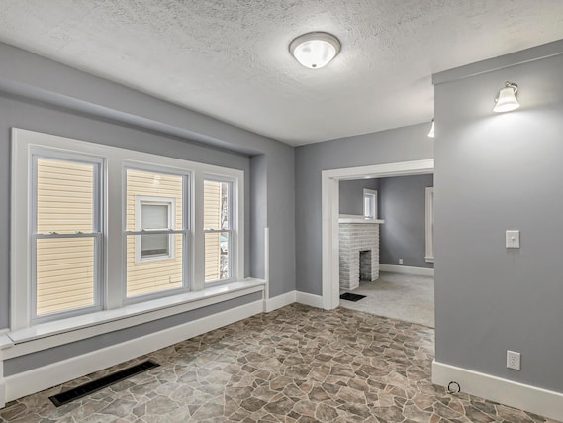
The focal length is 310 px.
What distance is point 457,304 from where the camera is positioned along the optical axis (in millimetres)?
2460

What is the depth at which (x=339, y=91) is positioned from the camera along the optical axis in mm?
2884

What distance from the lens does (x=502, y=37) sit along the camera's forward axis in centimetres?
202

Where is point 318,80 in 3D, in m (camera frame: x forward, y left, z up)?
(2.66, -0.32, 1.13)

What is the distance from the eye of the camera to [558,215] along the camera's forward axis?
2082mm

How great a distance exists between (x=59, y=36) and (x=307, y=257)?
12.7ft

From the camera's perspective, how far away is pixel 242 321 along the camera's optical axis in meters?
4.07

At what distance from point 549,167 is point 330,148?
2772 millimetres

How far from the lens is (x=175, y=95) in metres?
2.98

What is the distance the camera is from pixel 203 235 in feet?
13.1

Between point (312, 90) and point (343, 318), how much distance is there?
3.00 metres

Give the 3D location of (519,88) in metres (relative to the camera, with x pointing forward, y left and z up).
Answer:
(2.20, -1.73, 0.89)

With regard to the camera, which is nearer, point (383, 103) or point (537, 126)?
point (537, 126)

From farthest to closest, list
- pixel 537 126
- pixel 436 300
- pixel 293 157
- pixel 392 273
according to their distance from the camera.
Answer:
pixel 392 273, pixel 293 157, pixel 436 300, pixel 537 126

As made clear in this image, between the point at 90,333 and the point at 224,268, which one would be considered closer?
the point at 90,333

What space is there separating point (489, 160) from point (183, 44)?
240cm

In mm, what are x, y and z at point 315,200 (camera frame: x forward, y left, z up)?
(4744, -522, 168)

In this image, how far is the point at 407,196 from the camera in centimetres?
774

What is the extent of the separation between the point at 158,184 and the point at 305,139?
7.07ft

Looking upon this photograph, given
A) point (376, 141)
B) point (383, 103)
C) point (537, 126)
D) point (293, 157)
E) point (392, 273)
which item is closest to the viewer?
point (537, 126)

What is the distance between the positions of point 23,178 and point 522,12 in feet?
12.1

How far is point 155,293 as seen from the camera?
3.50 meters
